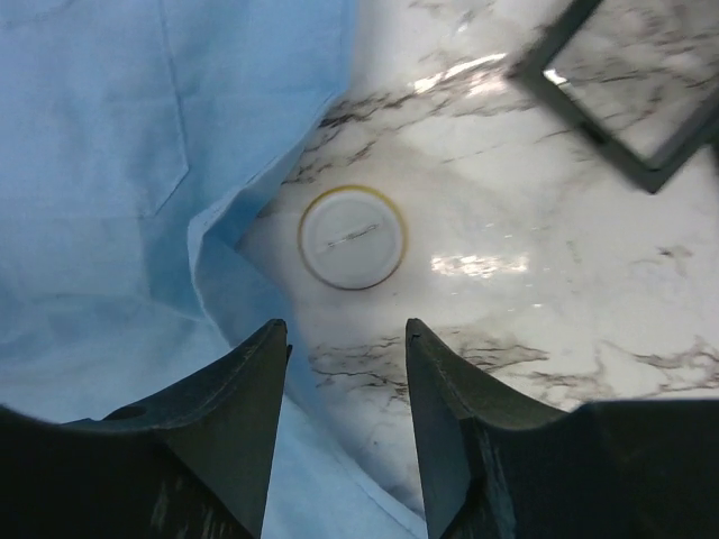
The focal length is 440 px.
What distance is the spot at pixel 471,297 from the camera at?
about 0.187 m

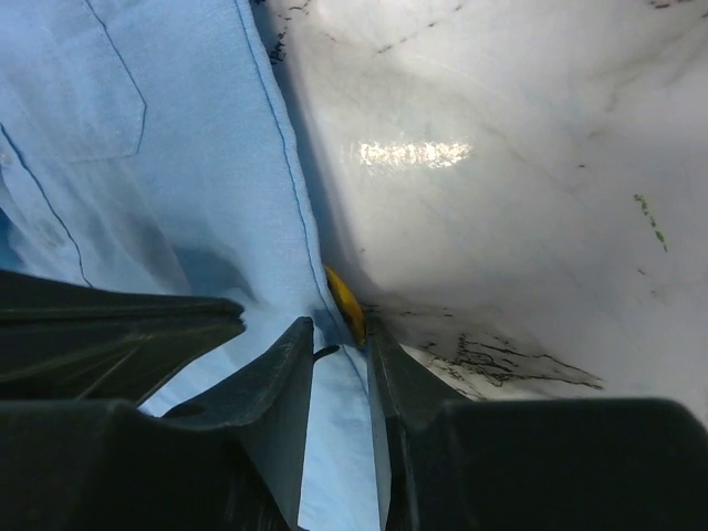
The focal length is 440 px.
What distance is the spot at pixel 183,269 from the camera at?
about 0.197 m

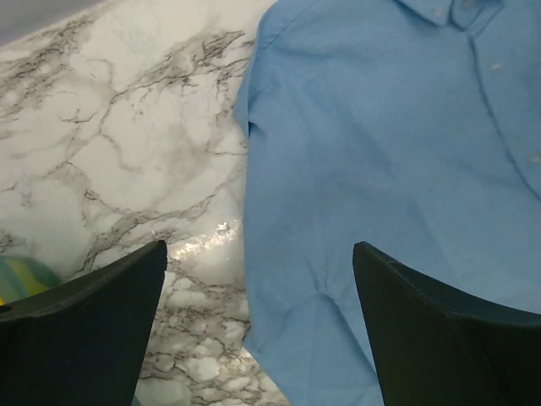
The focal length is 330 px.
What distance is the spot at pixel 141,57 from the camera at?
about 0.298 m

